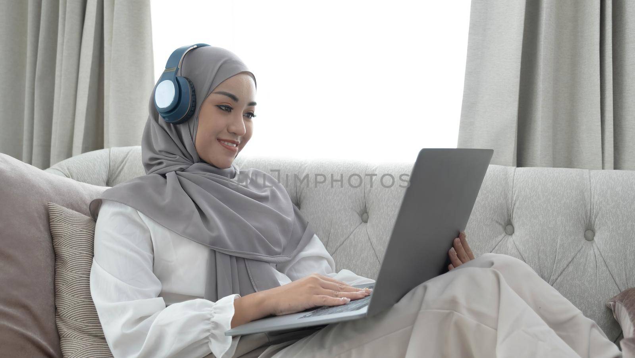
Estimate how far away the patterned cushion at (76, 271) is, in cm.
99.8
